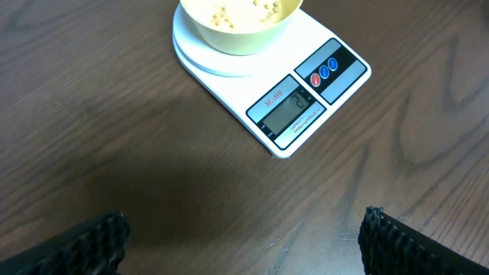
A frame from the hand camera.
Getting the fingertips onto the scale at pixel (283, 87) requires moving 3.9 cm to the right, 0.5 cm up and 18.7 cm forward.
